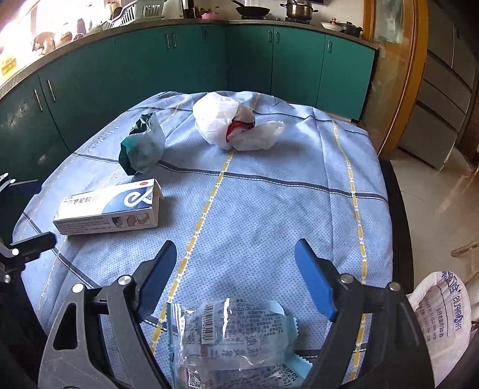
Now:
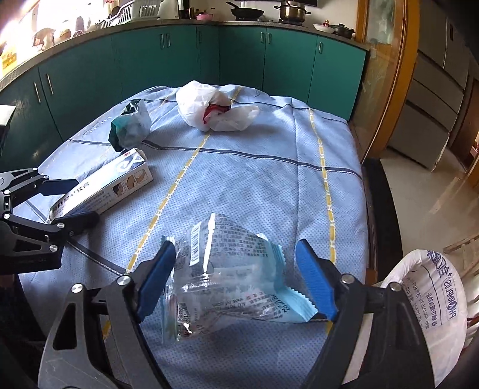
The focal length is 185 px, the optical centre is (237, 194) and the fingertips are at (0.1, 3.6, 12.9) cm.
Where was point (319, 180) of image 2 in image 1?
[351, 209]
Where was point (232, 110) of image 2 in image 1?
[257, 127]
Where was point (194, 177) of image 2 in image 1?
[222, 211]
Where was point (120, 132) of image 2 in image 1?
[132, 152]
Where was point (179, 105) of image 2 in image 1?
[197, 120]
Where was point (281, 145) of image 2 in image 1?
[310, 168]
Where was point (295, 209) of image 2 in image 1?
[330, 245]
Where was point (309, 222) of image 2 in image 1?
[343, 259]
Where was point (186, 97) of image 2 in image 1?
[205, 112]
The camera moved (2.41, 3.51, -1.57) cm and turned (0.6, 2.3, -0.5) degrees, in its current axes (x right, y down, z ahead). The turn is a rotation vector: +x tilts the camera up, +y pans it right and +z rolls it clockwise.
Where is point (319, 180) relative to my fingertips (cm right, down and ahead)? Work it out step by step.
Same point in image 1: (351, 209)
Lens distortion: too large to triangulate
Depth by eye: about 19.2 cm
Right of the camera: about 9.3 cm
Down from the camera: about -1.5 cm
From the fingertips = (right, down, depth) - fingertips = (9.3, -1.5, 19.2) - (0.1, 3.6, 12.9) = (9.2, -5.1, 6.3) cm
Between the fingers? no
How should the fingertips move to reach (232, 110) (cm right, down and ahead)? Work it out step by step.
Same point in image 1: (257, 127)
Lens distortion: too large to triangulate
Depth by eye: about 23.8 cm
Right of the camera: about -0.6 cm
Down from the camera: about -11.6 cm
From the fingertips = (right, down, depth) - fingertips = (-0.6, -11.6, 23.8) - (0.1, 3.6, 12.9) = (-0.7, -15.2, 10.9) cm
Between the fingers? no
